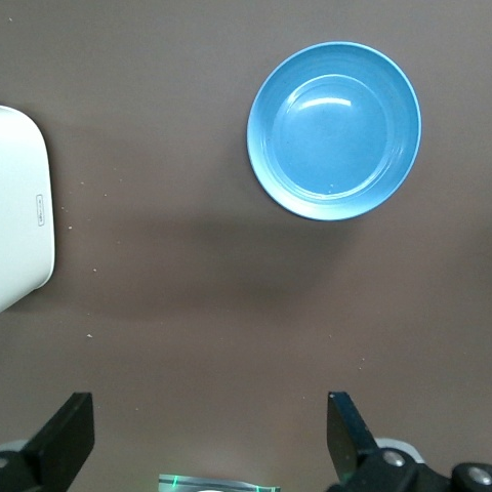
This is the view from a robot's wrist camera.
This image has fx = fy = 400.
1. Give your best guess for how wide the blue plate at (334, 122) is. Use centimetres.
Approximately 19.8 cm.
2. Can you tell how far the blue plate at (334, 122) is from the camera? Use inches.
Roughly 18.5 in.
